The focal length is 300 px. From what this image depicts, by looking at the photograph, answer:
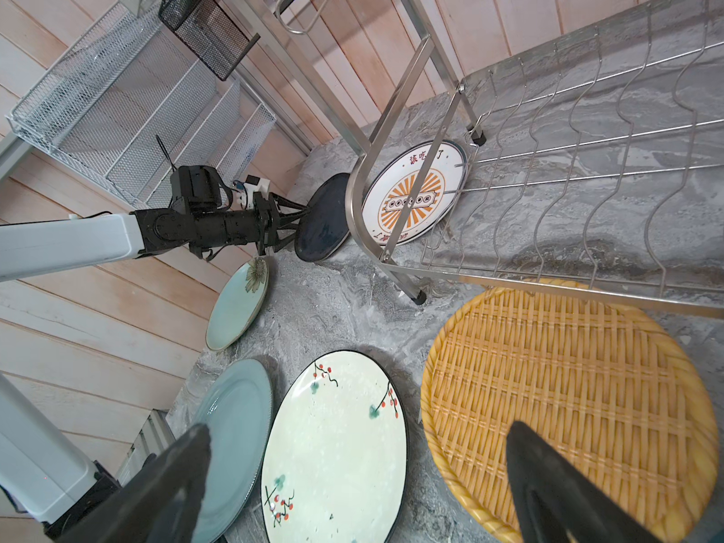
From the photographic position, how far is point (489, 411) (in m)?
0.246

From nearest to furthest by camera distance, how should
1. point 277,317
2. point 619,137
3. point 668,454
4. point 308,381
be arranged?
point 668,454, point 619,137, point 308,381, point 277,317

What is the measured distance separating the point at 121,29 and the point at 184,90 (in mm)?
121

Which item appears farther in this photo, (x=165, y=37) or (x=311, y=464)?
(x=165, y=37)

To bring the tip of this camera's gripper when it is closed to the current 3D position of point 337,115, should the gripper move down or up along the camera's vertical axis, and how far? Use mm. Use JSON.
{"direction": "up", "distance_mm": 172}

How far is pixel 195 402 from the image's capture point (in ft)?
1.890

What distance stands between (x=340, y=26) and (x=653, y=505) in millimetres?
698

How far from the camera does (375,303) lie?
399mm

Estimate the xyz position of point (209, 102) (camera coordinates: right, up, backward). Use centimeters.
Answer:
(-32.1, 33.2, -62.8)

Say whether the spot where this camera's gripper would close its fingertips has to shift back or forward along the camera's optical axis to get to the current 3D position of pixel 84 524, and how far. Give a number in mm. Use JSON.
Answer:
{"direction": "back", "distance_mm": 30}

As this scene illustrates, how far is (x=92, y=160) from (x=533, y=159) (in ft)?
2.340

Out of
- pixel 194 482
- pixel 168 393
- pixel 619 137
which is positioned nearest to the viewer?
pixel 194 482

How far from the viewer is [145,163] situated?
1.807 feet

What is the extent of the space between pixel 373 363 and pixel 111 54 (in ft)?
2.165

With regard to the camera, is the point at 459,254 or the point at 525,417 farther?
the point at 459,254

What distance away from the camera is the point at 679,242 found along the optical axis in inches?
9.08

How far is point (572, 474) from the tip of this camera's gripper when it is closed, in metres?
0.057

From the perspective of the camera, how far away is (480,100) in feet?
1.531

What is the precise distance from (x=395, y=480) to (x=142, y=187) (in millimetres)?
614

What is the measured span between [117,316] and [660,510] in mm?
813

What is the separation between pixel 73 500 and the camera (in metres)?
0.331

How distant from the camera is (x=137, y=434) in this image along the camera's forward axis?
0.665m

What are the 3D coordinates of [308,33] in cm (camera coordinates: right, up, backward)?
(-10.6, 44.4, -59.5)

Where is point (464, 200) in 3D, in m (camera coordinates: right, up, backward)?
(0.130, 0.085, -0.388)

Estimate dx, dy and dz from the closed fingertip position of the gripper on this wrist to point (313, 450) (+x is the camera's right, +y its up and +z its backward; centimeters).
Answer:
(-5.1, -13.7, -24.4)

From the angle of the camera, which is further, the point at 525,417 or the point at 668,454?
the point at 525,417

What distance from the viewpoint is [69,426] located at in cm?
58.9
